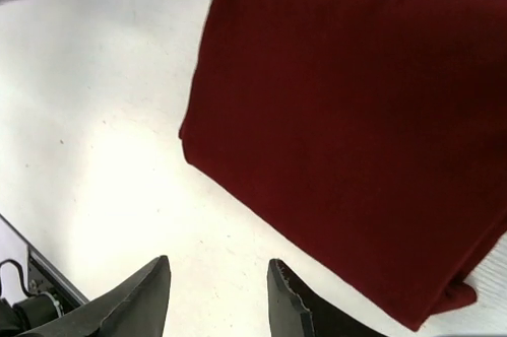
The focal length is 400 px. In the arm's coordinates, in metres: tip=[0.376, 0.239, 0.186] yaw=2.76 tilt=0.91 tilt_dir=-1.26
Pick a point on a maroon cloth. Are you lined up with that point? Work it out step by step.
Maroon cloth: at (375, 110)
Spot straight below the gripper: (365, 209)
Offset right in the image ~ 0.002 m
Offset up in the image ~ 0.061 m
Image right, in the arm's axes = (cos(yaw), sin(yaw)) = (cos(2.76), sin(2.76)) = (-0.928, 0.372)
Image up, in the arm's axes = (-sin(yaw), cos(yaw)) = (-0.372, -0.928)
Move = offset right * image right + offset up * image up = 0.002 * (-0.928, 0.372) + 0.061 * (-0.372, -0.928) = (-0.025, -0.056) m
Target = tip + move = (0.376, 0.239) + (-0.025, -0.056) = (0.351, 0.183) m
Length of the move = sqrt((-0.025)**2 + (-0.056)**2) = 0.061 m
Lined up (within 0.02 m)? 0.061 >= 0.02, so no
